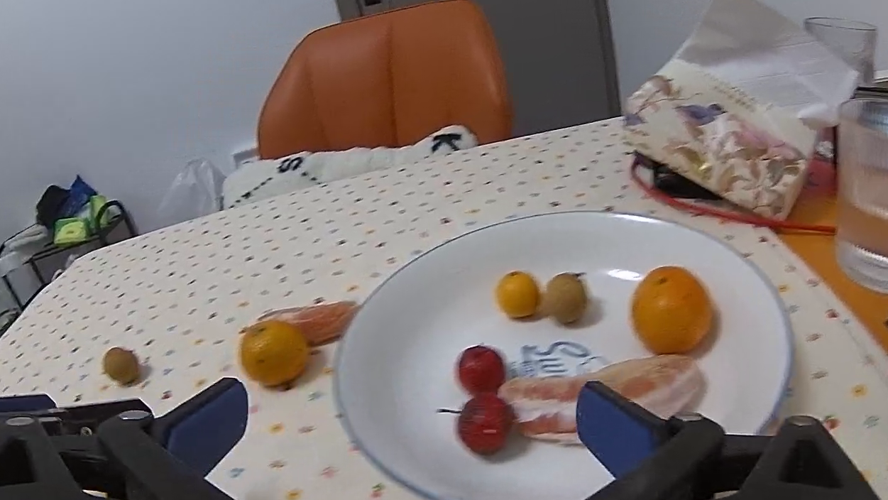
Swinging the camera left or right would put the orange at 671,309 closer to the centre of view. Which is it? right
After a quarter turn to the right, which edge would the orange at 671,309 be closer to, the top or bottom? bottom
